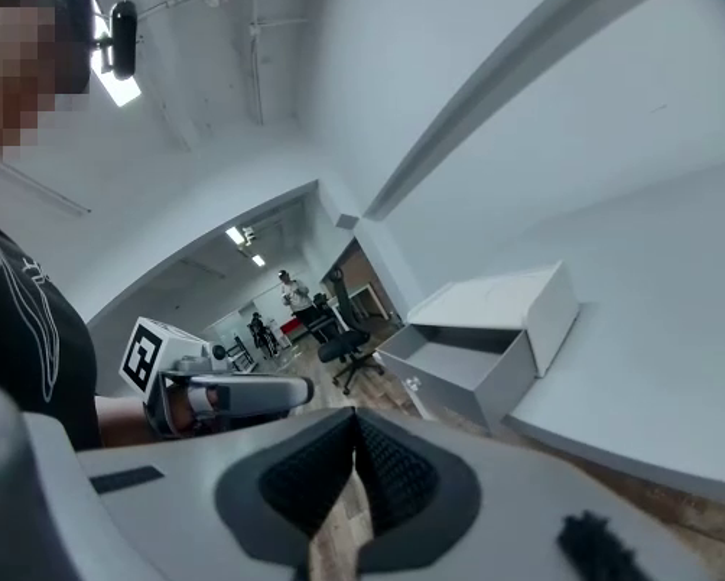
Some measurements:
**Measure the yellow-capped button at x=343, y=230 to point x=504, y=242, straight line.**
This photo doesn't show any yellow-capped button.

